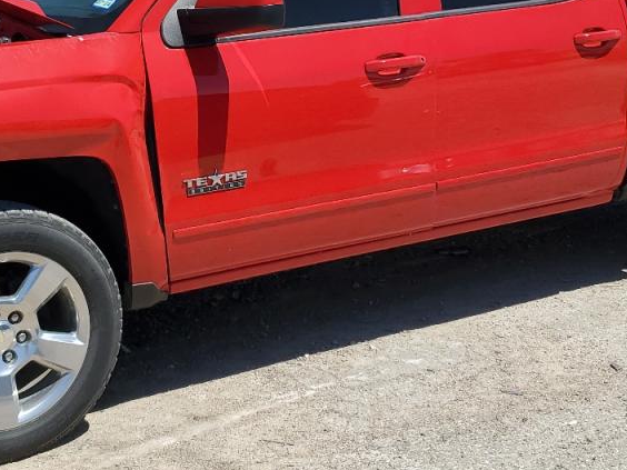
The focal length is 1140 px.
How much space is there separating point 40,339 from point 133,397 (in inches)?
30.0

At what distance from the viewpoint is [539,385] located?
4.51 metres

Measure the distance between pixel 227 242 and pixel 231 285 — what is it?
158 cm

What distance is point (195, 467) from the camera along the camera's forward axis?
3832mm

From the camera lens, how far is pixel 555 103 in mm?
5028

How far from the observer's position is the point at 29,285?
3723 millimetres

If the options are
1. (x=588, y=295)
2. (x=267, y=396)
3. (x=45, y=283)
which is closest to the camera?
(x=45, y=283)

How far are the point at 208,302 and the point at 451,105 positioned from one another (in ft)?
5.27

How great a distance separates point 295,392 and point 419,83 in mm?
1314

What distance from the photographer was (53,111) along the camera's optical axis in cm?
371

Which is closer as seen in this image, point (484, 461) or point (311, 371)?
point (484, 461)

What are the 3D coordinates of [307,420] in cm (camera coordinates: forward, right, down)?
(419, -2, 67)

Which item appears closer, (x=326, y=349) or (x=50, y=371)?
(x=50, y=371)

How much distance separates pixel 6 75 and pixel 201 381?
156 centimetres

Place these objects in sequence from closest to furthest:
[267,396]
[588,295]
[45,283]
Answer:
[45,283] → [267,396] → [588,295]

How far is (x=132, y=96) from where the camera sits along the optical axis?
391 cm

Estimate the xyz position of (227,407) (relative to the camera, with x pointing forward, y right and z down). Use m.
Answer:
(4.34, -0.33, 0.65)

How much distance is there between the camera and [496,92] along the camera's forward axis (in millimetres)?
4817

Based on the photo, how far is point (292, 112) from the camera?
167 inches

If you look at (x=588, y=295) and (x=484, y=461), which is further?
(x=588, y=295)

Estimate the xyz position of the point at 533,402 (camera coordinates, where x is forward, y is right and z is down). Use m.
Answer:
(4.33, 0.81, 0.62)

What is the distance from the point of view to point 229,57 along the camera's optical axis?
4.13 metres

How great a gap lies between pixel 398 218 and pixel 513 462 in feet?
3.99
